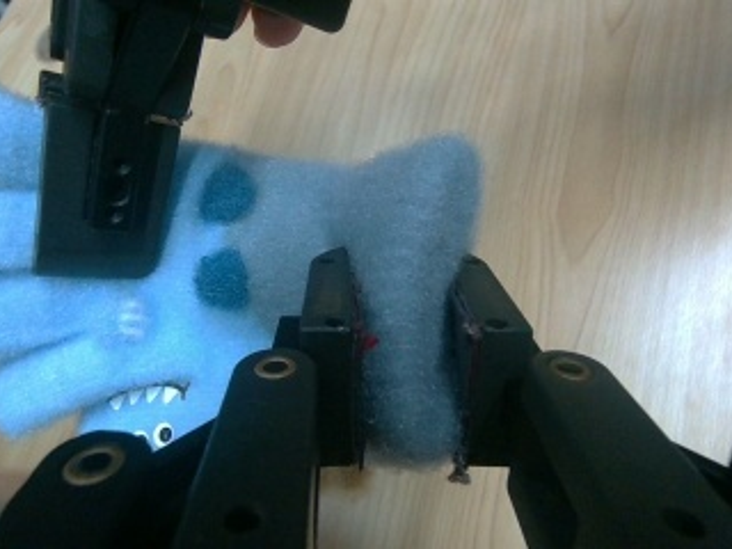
depth order the blue glove at <241, 264> vs the spot at pixel <655, 291> - farther: spot at pixel <655, 291>
far object the spot at pixel <591, 49> vs the spot at pixel <168, 191>: spot at pixel <591, 49>
the spot at pixel <705, 186> camera distance (millimetres): 218
distance between the spot at pixel <655, 291> and the blue glove at <241, 264> (millimetres): 177
depth separation the spot at pixel <332, 383> to the spot at pixel <584, 280> (millimetres): 146
the spot at pixel <723, 53> camera range (millimetres): 238
measured distance the spot at pixel <584, 280> to the spot at pixel <332, 383> (millimetres): 176
